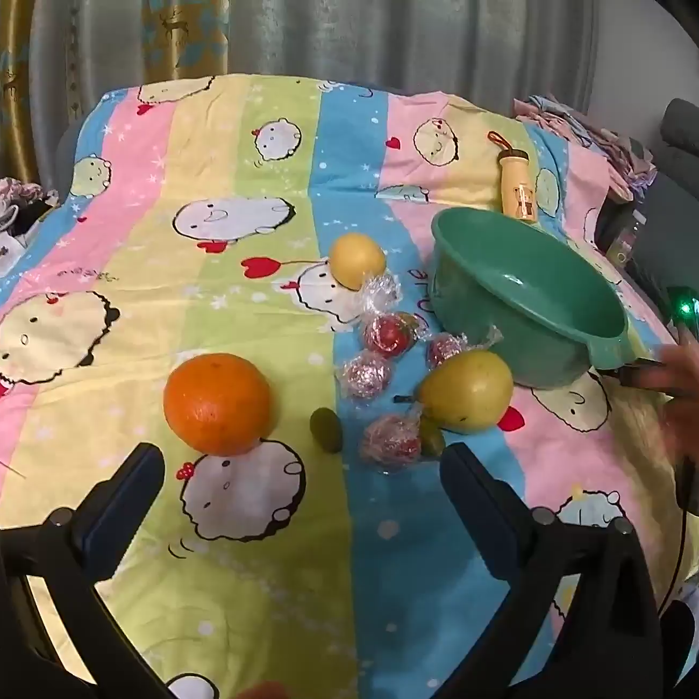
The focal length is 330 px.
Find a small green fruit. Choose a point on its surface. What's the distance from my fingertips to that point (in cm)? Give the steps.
Where the fingertips would meet: pixel (305, 437), depth ≈ 13.1 cm
Small green fruit: pixel (325, 430), depth ≈ 19.9 cm
Ahead = object depth - fingertip depth = 19.9 - 13.1 = 6.8 cm
Right of the fingertips ≈ 1.2 cm
Down from the fingertips ≈ 1.4 cm
Distance = √(ahead² + right² + down²) = √(6.8² + 1.2² + 1.4²) = 7.0 cm
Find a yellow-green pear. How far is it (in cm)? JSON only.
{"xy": [466, 393], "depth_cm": 17.9}
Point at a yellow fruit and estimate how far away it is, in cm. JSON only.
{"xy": [357, 259], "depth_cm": 29.0}
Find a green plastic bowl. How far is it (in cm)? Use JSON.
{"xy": [483, 307], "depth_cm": 20.4}
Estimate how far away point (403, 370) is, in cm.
24.2
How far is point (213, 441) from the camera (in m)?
0.170
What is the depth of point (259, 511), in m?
0.164
